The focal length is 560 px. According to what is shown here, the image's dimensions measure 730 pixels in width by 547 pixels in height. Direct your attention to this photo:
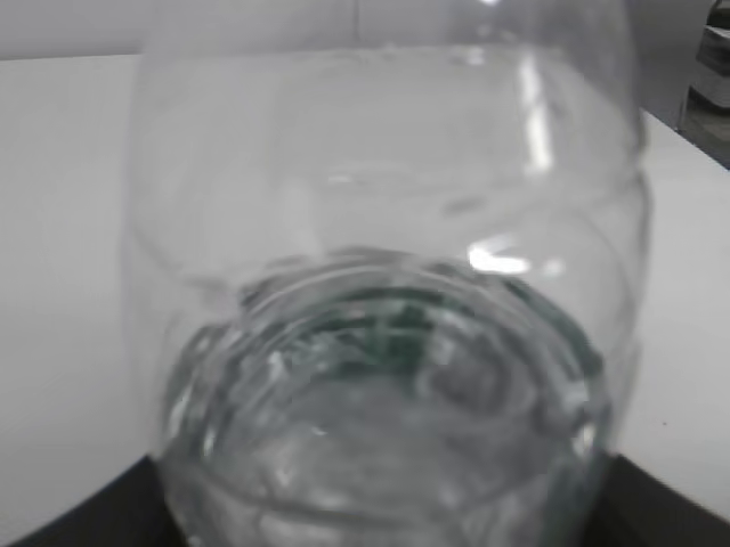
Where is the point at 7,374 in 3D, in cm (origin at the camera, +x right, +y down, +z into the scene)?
(-12.7, 4.3, 20.2)

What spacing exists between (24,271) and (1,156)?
0.143 meters

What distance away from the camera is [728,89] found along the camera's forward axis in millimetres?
1176

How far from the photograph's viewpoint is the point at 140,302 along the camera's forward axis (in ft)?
0.776

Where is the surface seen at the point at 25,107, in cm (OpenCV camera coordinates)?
(-25.5, -11.1, 42.5)

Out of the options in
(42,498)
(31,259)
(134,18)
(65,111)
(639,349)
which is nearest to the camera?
(42,498)

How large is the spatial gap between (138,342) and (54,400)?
0.035 metres

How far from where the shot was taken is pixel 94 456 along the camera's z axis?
173 mm

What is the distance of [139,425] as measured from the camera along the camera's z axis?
0.183 m

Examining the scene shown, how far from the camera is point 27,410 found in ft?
0.617

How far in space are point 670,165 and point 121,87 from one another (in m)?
0.409

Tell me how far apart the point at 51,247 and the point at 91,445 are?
0.129m

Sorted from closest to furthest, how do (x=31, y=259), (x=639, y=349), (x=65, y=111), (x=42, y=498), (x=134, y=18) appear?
(x=42, y=498), (x=639, y=349), (x=31, y=259), (x=65, y=111), (x=134, y=18)

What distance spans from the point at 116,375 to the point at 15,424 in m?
0.033

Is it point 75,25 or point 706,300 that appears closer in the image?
point 706,300

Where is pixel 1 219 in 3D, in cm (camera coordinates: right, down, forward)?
(-18.7, -1.8, 29.1)

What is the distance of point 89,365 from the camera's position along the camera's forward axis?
205 millimetres

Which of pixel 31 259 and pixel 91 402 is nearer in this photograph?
pixel 91 402

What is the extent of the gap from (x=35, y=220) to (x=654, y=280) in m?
0.296

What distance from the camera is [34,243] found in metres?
0.272

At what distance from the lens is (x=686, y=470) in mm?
164

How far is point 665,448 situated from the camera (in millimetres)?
171

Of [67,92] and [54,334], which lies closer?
[54,334]
